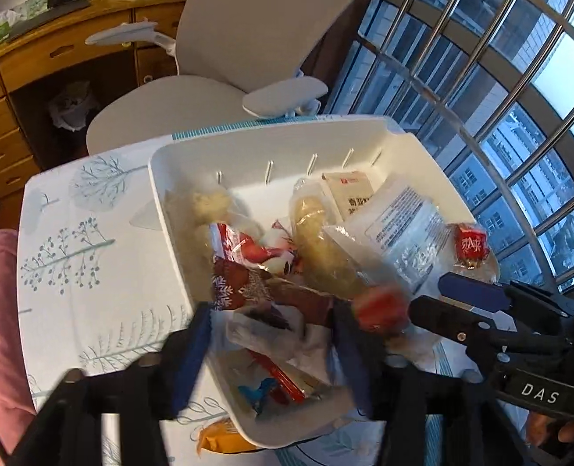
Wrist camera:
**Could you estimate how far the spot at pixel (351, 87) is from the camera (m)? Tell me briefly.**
Around 0.80 m.

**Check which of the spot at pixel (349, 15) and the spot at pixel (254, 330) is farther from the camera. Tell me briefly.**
the spot at pixel (349, 15)

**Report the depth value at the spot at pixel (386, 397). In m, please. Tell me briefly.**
The spot at pixel (386, 397) sits about 0.06 m away.

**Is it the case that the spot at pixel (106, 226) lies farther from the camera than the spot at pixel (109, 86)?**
No

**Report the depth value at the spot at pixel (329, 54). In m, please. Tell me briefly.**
0.68 m from the camera.

